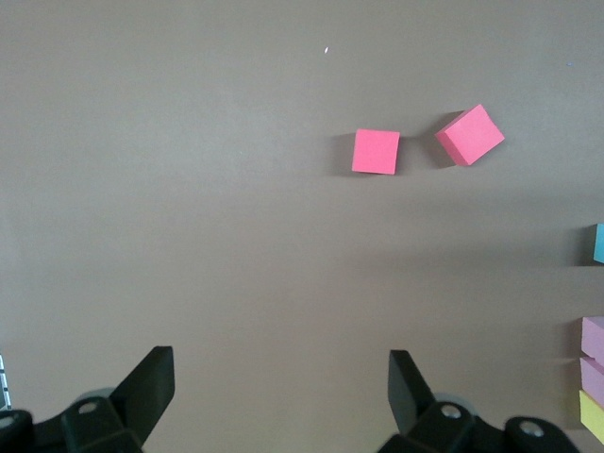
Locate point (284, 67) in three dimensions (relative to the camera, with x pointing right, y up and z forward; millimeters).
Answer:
(-32, 256, 572)

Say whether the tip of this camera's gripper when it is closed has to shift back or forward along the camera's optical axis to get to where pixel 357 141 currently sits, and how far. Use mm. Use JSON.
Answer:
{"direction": "forward", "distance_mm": 359}

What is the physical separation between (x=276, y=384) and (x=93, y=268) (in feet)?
1.298

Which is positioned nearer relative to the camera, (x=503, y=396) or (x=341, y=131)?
(x=341, y=131)

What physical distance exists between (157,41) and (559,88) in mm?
626

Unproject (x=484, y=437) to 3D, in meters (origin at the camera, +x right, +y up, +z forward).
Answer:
(0.050, -0.058, 0.101)

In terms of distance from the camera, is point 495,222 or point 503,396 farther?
point 503,396

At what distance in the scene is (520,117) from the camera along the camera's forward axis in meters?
0.552

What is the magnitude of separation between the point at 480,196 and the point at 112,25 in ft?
2.142

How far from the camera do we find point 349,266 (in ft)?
2.026

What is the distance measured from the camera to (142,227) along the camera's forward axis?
2.105 feet

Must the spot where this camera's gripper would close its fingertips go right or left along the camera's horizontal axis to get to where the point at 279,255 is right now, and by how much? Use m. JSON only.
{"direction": "left", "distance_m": 0.033}

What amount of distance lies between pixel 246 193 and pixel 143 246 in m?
0.212

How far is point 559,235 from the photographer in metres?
0.576

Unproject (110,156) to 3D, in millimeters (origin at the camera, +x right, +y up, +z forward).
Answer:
(-334, 128, 625)

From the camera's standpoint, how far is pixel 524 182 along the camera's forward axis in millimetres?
567

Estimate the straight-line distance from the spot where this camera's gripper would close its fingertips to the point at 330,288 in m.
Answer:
0.468

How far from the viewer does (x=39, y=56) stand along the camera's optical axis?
60.8 centimetres

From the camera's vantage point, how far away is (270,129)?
0.591 meters

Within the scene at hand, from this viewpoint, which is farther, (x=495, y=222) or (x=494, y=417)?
(x=494, y=417)

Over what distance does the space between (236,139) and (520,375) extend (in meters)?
0.625

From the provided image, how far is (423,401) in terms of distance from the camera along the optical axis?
0.377 ft

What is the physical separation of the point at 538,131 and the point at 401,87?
8.62 inches

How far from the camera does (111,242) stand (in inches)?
25.68

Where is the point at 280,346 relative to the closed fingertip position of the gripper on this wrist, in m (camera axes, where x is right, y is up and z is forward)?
(-0.033, -0.146, 0.491)
